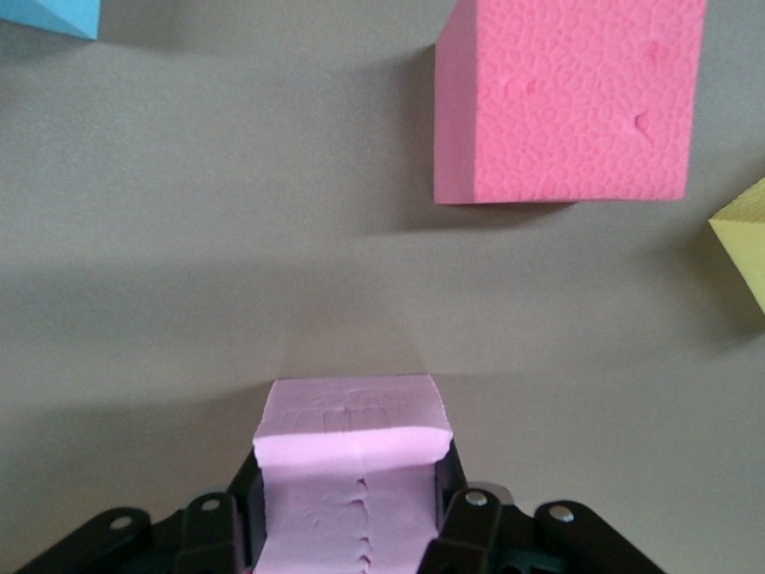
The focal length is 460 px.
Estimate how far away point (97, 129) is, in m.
0.17
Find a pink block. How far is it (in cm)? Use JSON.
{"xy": [349, 449], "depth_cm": 13.4}
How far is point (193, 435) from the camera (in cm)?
19.0
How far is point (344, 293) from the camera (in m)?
0.18
